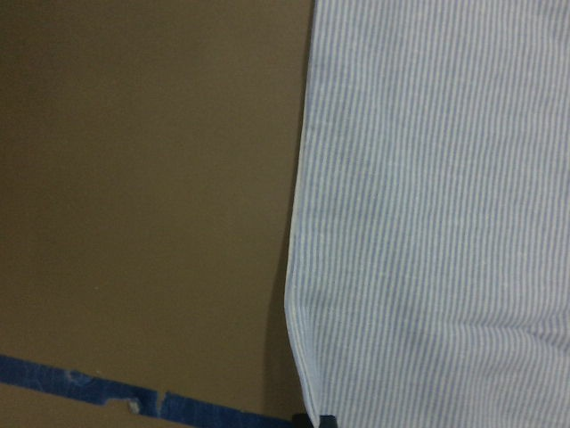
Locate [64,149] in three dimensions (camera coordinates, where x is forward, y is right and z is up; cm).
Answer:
(15.3, -8.2, 2.5)

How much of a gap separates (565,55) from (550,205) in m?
0.06

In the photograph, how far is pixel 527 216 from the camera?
16.8 cm

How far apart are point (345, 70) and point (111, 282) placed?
0.12 m

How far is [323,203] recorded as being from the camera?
6.34 inches

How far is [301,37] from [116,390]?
15.1cm

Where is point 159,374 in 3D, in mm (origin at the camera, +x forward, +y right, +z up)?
(154, -47, -59)

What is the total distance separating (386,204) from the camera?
16.3 cm

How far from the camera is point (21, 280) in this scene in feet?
0.49

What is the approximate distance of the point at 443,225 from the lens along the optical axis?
0.17m

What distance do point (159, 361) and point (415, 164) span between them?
12.4 centimetres

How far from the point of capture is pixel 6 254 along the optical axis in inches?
5.92

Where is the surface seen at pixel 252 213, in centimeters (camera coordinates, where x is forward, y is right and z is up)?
(15.9, -1.3, 0.1)

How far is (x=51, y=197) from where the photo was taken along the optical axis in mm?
153

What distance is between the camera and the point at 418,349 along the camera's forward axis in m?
0.16

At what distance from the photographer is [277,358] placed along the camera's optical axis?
0.519 ft

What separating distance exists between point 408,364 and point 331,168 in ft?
0.27

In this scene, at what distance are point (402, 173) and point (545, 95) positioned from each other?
0.225 ft
